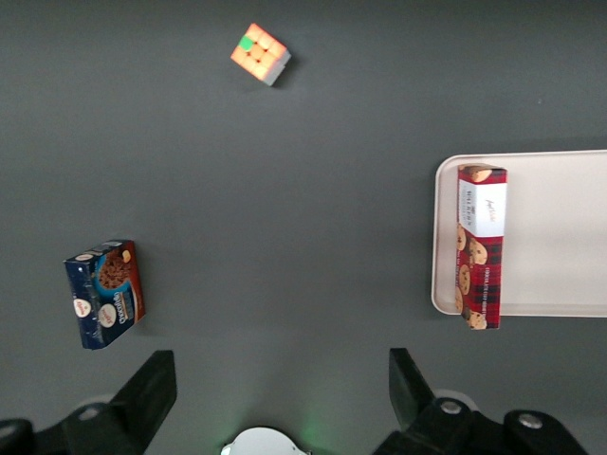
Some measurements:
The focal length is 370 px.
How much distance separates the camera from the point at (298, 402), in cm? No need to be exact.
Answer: 71 cm
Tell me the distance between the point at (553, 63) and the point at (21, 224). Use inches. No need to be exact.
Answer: 37 in
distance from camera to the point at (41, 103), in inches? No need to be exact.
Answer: 25 in
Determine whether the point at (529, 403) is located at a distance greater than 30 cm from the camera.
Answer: yes
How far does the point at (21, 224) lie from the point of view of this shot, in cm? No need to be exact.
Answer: 71 cm
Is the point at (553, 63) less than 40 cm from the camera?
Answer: no
